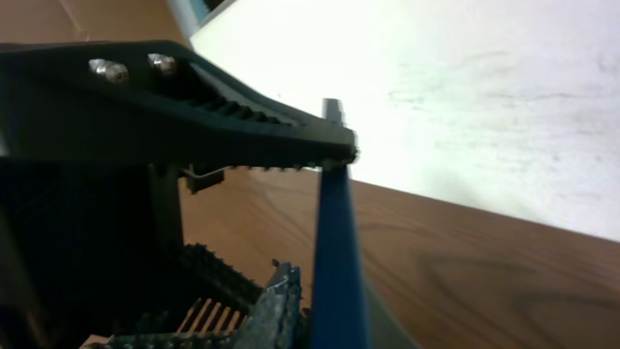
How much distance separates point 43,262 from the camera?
0.082 metres

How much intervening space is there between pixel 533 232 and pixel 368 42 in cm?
27.9

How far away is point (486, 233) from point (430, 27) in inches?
8.90

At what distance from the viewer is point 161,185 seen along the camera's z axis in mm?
125

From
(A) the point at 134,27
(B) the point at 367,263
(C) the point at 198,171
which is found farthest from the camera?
(A) the point at 134,27

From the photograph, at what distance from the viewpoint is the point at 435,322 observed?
273mm

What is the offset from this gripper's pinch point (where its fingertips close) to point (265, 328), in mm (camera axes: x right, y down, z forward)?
(-8, -3, -31)

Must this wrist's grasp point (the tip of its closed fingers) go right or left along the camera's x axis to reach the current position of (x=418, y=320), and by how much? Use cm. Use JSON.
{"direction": "right", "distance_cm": 10.0}

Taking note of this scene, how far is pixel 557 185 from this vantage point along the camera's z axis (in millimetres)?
299

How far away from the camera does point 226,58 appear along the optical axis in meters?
0.715

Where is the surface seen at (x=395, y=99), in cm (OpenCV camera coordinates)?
(11.2, -9.3, 39.7)

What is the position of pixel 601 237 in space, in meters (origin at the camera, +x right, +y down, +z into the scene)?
(0.273, 0.060, 0.289)

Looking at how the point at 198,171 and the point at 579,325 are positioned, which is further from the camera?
the point at 579,325

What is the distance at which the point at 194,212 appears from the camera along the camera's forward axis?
2.284ft

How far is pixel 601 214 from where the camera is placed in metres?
0.284

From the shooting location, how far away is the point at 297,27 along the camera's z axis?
0.472m

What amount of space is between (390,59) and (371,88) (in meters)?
0.053

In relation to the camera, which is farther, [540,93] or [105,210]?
[540,93]

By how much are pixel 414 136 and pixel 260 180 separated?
0.408 meters

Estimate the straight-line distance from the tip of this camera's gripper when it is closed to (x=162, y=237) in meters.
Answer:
0.072

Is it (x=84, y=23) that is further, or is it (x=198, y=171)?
(x=84, y=23)

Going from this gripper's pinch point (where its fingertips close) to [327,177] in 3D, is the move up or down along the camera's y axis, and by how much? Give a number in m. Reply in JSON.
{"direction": "up", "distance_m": 0.034}

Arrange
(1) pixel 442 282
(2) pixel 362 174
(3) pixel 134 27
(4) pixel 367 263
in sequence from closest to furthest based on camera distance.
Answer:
(1) pixel 442 282, (4) pixel 367 263, (2) pixel 362 174, (3) pixel 134 27

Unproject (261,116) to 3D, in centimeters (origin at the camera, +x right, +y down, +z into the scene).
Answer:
(-1.3, -1.6, 8.8)

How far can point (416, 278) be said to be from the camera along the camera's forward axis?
0.322m

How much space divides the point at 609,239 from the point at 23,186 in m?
0.407
